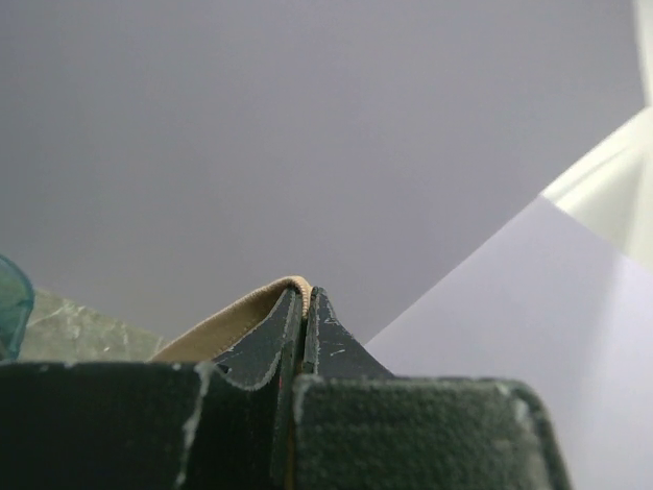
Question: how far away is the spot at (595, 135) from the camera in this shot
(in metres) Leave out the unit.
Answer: 1.014

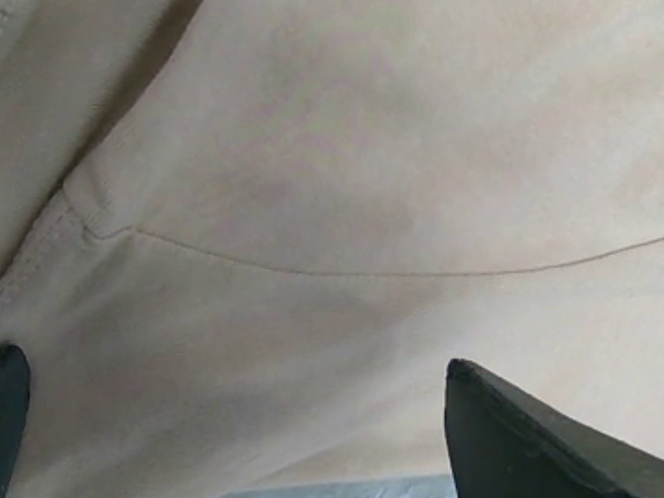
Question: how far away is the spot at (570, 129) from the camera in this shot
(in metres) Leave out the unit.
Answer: 0.202

